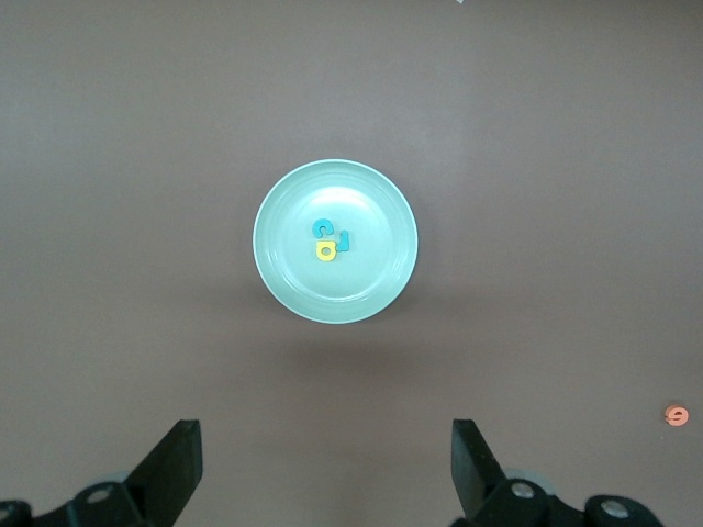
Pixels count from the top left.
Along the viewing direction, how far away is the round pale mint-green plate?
~52.3 cm
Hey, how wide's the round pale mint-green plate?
~19.6 cm
